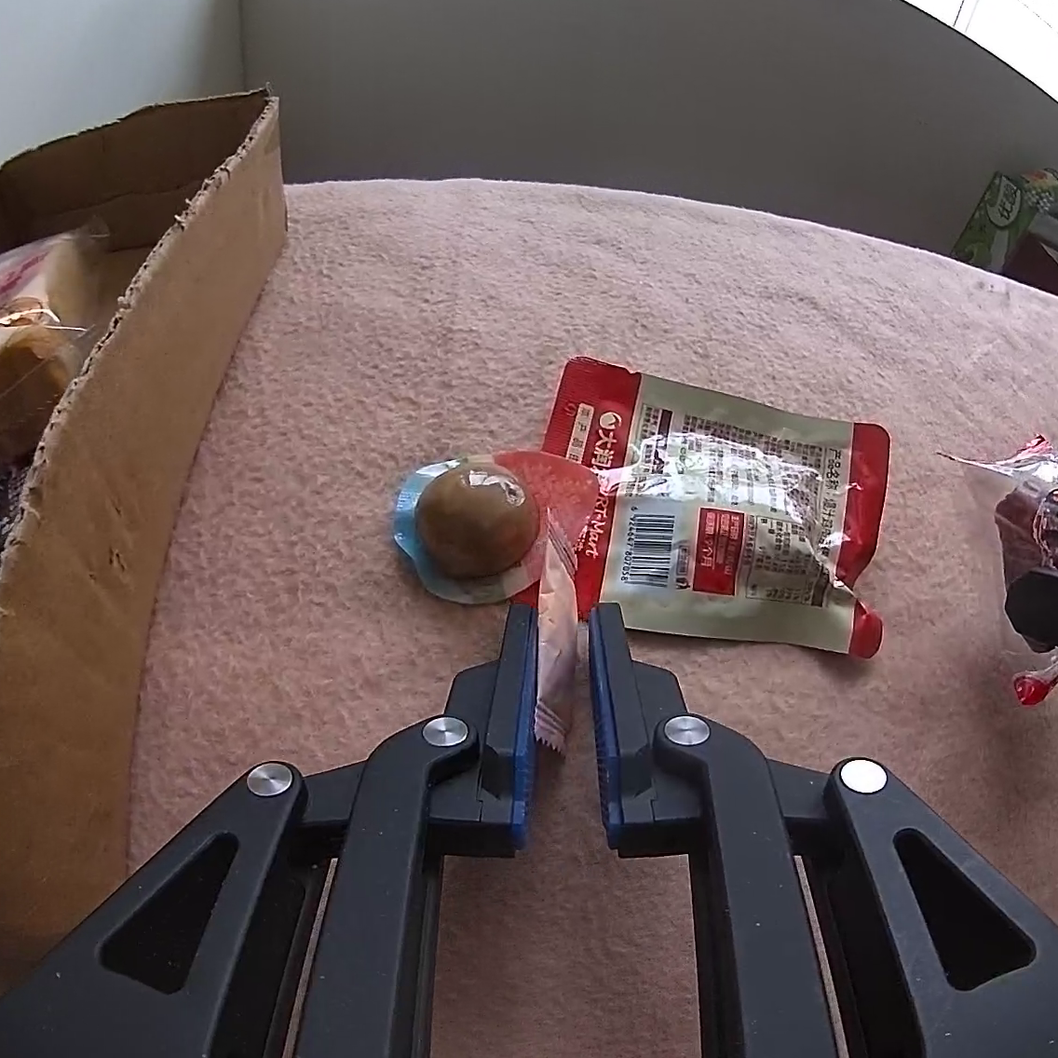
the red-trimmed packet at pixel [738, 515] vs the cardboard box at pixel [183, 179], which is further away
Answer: cardboard box
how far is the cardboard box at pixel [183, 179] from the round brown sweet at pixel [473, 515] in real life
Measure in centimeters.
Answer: 19.6
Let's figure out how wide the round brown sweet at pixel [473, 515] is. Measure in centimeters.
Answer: 2.7
